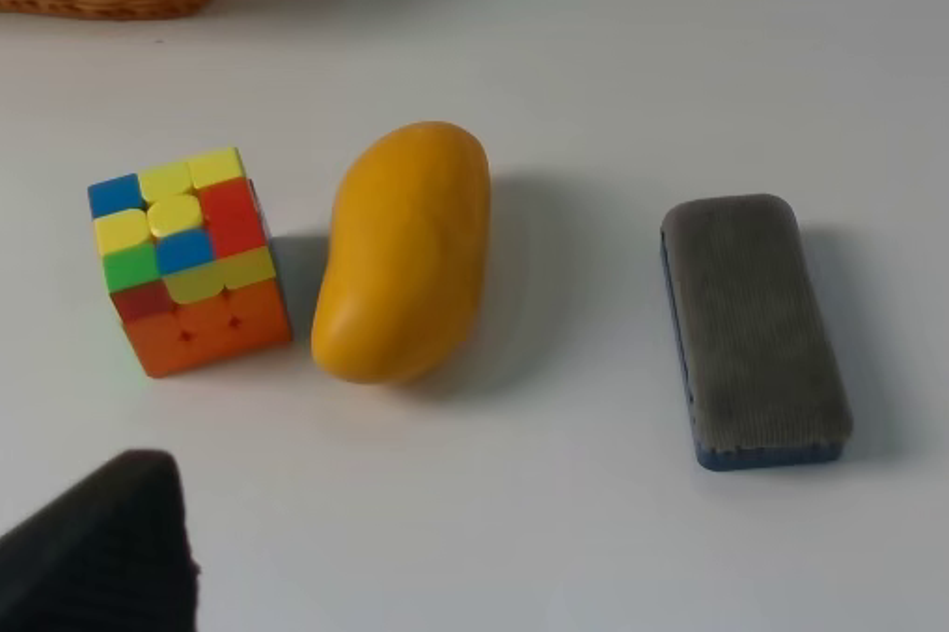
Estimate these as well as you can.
The mango at [405, 274] lies to the gripper's left.
The sideways correction needed to align the end effector with the cube at [194, 289] is 14.1 centimetres left.
The picture puts the mango at [405, 274] at a depth of 39.7 centimetres.
In the pointing direction, the distance still to close between the jaws and the cube at [194, 289] is 26.0 centimetres.
